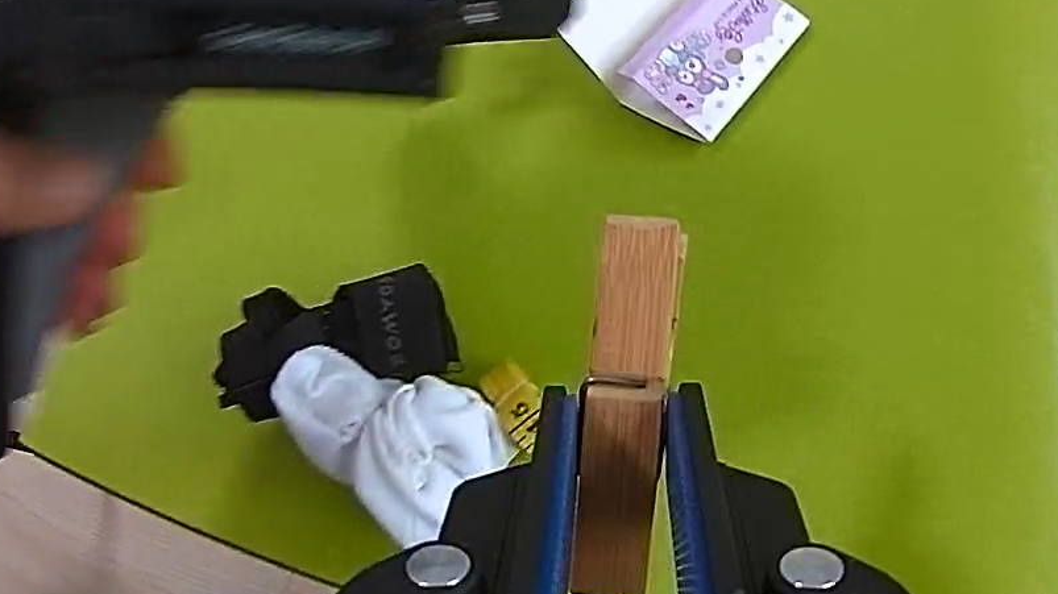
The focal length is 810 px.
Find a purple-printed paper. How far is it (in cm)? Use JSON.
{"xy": [734, 28], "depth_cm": 28.6}
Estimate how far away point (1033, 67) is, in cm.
26.6
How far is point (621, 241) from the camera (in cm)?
12.4
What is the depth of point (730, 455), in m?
0.226
